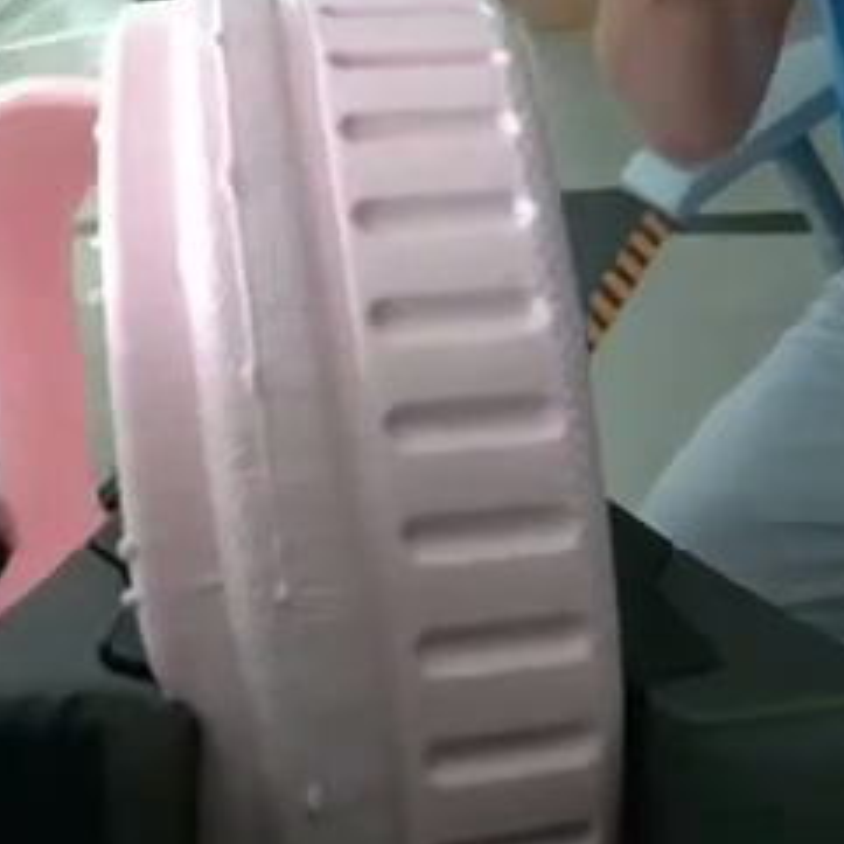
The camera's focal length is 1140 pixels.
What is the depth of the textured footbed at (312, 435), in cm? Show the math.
True span ≈ 2.7 cm
Opposite edges: (119, 453), (590, 410)
Span in pixels = sqrt((590 - 119)^2 + (453 - 410)^2) = 473 px
Depth = focal length * true span / span in pixels = 1140 * 2.7 / 473 = 6.5 cm
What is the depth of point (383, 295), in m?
0.07
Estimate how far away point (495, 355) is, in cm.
6.6
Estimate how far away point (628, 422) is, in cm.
208.1
